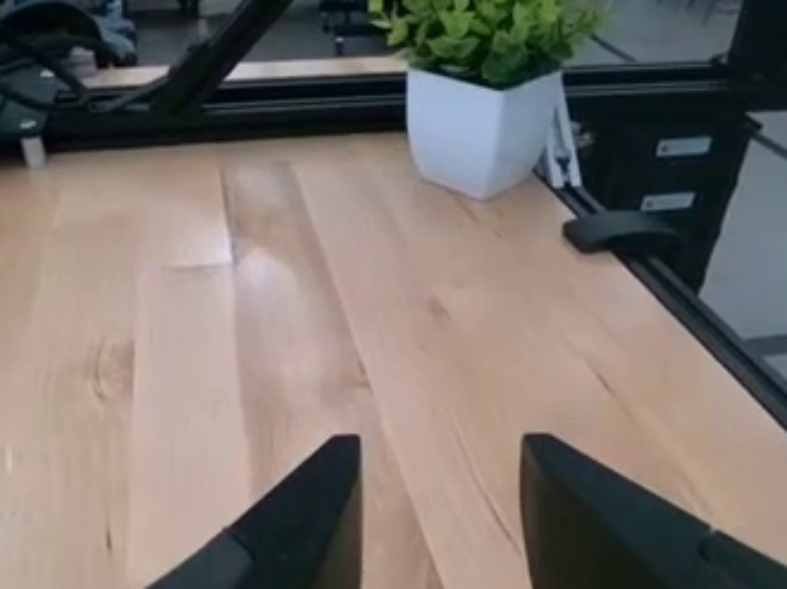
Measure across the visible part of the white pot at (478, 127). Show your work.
Physical size ≈ 7.9 cm
Edge pixels: (407, 134), (543, 136)
Size in the image = √((543 - 407)² + (136 - 134)²) = 136 px
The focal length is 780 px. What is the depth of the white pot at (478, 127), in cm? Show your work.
Depth = focal length · physical size / size in the image = 780 · 7.9 / 136 = 45.3 cm
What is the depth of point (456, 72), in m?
0.414
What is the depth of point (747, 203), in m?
2.401
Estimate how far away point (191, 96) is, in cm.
49.8
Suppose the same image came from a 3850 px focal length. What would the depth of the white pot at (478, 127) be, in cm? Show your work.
Depth = focal length · physical size / size in the image = 3850 · 7.9 / 136 = 223.6 cm
